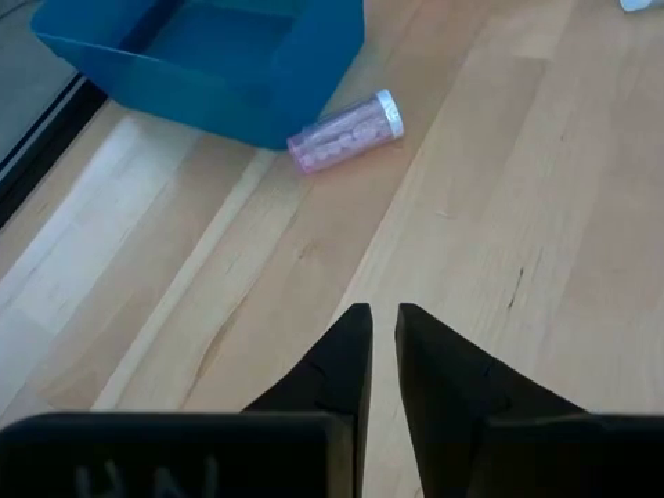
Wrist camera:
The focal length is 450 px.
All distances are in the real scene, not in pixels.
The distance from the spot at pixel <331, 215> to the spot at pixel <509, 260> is 9.5 cm.
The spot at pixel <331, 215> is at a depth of 24.7 cm.
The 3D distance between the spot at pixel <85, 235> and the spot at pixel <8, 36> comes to 254.6 cm.
